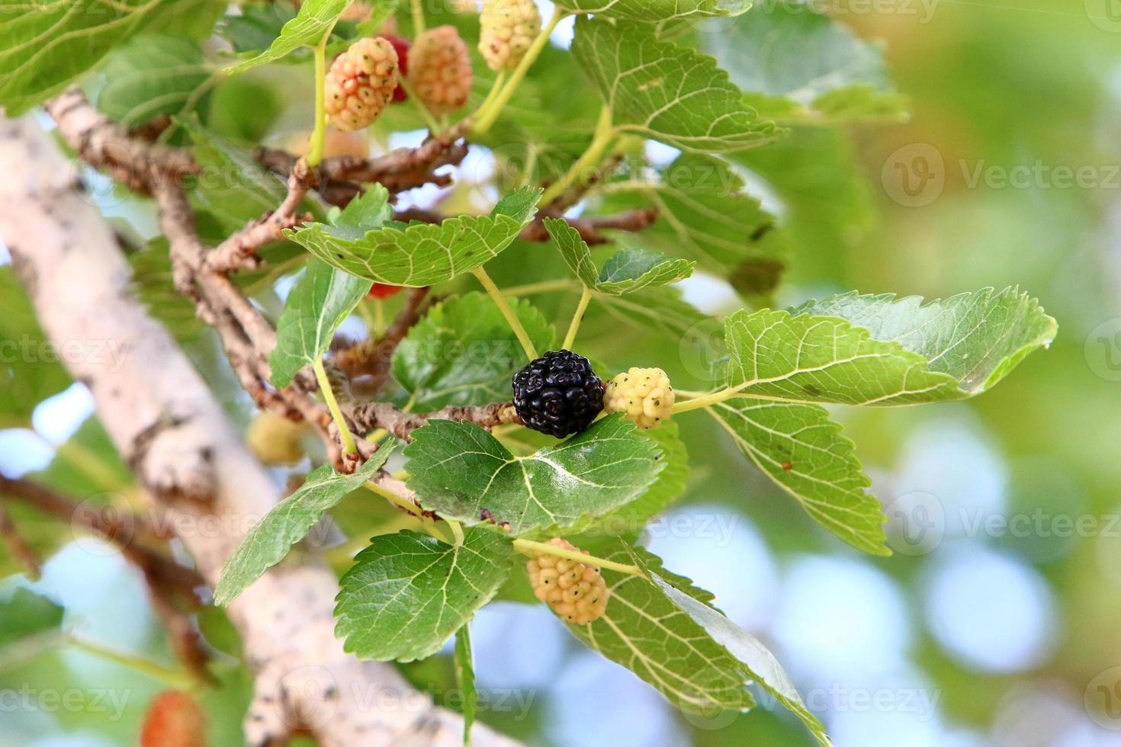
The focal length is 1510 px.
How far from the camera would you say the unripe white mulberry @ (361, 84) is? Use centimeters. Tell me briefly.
The distance between the lens and the unripe white mulberry @ (361, 84) is 27.3 centimeters.
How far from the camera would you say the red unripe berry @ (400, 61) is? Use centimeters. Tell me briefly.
The distance between the lens and the red unripe berry @ (400, 61) is 31.2 centimeters.
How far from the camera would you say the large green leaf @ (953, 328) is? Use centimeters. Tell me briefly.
The distance between the lens and the large green leaf @ (953, 328) is 23.8 centimeters.
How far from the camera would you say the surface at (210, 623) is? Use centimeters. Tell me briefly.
The distance between the lens and the surface at (210, 623) is 39.6 centimeters.
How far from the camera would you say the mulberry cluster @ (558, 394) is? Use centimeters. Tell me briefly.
The distance between the lens and the mulberry cluster @ (558, 394) is 24.2 centimeters.
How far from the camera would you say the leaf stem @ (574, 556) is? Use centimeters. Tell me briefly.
The distance between the lens and the leaf stem @ (574, 556) is 25.1 centimeters.
